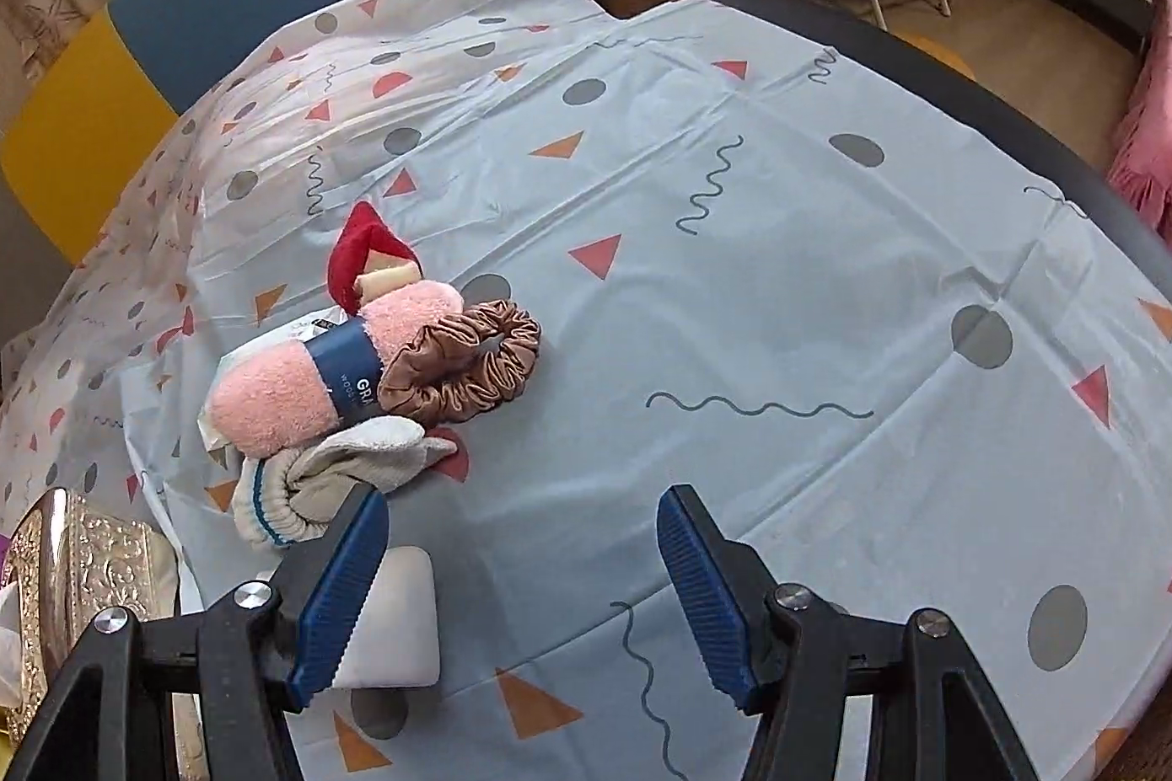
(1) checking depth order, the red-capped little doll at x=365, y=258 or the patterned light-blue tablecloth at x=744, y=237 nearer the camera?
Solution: patterned light-blue tablecloth
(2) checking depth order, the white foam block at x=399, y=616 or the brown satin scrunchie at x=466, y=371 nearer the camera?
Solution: white foam block
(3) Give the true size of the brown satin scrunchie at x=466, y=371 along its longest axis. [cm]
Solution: 7.7
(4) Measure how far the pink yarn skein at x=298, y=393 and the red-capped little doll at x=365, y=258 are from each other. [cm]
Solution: 9.0
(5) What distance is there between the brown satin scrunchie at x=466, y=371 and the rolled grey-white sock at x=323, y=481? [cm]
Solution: 7.8
